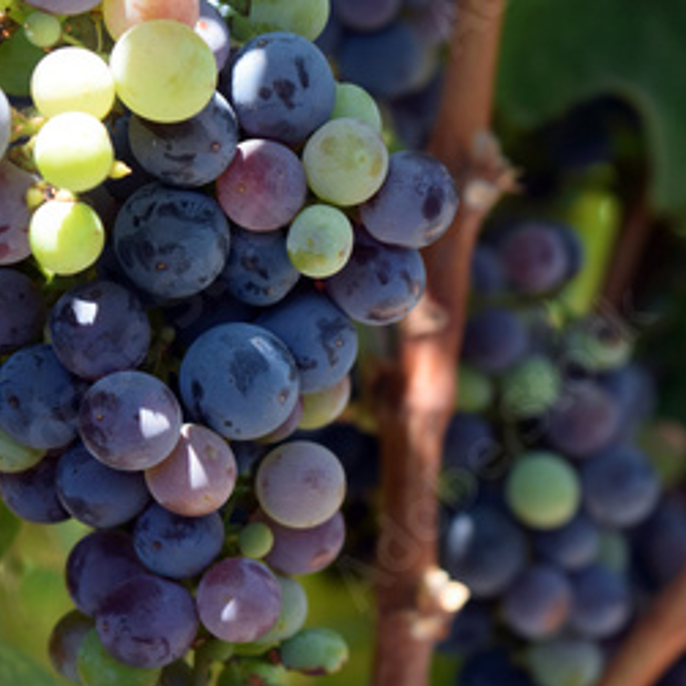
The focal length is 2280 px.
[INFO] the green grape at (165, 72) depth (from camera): 0.275 meters.
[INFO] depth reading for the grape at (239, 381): 0.289 meters.
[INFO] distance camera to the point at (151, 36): 0.274 meters.
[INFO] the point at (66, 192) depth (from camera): 0.287 meters.
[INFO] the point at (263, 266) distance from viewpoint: 0.296 meters.
